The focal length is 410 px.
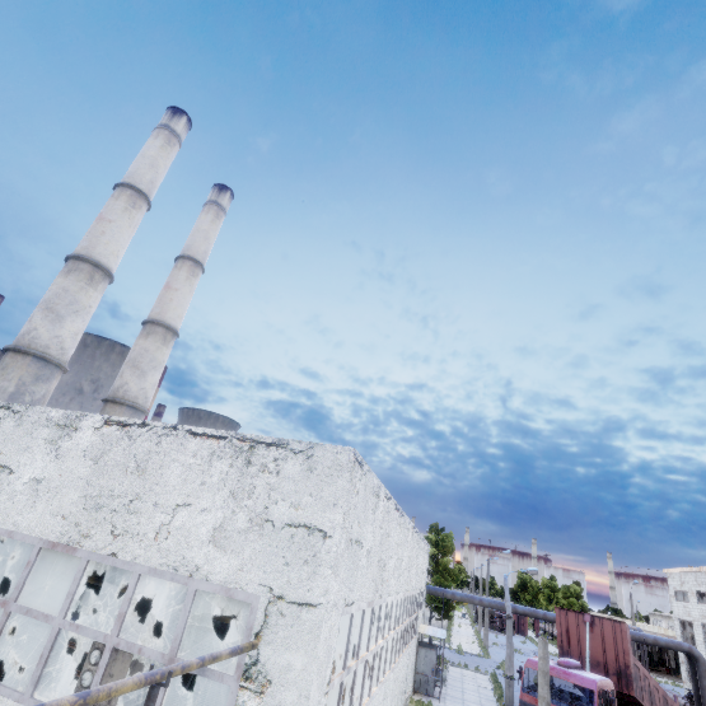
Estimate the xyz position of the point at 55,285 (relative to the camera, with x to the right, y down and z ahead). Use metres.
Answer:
(-16.65, -3.74, 22.27)

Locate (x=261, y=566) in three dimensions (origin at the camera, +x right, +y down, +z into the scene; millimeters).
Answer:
(-1678, 3889, 7394)

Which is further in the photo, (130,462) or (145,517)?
(130,462)

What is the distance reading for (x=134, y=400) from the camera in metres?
26.8

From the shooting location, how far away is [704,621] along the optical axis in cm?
3762

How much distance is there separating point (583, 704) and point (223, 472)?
17925 millimetres

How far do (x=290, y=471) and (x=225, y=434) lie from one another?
1.78 meters

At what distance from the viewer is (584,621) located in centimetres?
1963

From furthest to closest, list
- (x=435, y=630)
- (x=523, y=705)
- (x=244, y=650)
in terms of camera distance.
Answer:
(x=435, y=630), (x=523, y=705), (x=244, y=650)

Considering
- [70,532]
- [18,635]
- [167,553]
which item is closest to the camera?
[167,553]

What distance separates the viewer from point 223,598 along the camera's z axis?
19607 millimetres

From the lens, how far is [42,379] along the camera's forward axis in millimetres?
20614

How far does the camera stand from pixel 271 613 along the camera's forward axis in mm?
7000

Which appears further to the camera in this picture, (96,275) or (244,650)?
(96,275)

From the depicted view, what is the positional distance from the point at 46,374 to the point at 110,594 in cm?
1277

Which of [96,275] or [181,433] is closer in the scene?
[181,433]

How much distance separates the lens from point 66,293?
22165mm

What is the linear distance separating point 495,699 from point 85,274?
3605 centimetres

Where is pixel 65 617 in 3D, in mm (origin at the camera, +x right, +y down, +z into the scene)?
(-5576, 5126, 7788)

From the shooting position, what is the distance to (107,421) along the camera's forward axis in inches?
381

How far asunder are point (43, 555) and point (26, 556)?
22.2 inches

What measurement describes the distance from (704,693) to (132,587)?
33.8 metres

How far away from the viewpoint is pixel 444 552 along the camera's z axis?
1382 inches
